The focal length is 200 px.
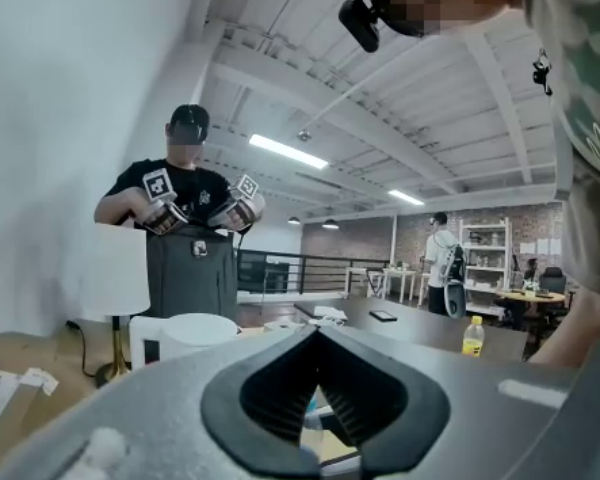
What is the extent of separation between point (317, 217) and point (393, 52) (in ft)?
13.049

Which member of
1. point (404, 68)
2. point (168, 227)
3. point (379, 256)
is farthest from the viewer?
point (379, 256)

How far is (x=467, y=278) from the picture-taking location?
363.5 cm

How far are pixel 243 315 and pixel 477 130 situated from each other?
4377 millimetres

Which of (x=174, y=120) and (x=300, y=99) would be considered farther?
(x=300, y=99)

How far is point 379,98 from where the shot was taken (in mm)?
2029

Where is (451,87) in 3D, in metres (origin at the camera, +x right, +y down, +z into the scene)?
(1.611, -1.625, 1.525)

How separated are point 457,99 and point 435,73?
1.617 feet

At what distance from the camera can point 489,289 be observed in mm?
3018

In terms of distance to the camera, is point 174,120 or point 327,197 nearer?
point 174,120

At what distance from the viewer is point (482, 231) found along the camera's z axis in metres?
3.374

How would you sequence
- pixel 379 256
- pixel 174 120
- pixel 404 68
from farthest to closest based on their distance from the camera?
pixel 379 256
pixel 404 68
pixel 174 120

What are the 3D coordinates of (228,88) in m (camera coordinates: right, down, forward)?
(-0.937, -1.903, 2.157)

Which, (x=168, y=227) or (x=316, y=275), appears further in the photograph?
(x=316, y=275)

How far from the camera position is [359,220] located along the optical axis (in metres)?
4.923

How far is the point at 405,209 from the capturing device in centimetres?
454.1

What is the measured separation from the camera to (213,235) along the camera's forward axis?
2.221 ft

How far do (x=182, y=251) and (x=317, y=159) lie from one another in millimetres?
2552

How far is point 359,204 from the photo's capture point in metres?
4.869

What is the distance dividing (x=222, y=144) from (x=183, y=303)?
11.396 feet

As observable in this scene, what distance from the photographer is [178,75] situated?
1062 mm

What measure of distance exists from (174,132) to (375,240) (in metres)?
4.657

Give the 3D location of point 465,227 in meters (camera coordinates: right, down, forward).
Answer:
(3.463, -0.235, 3.551)
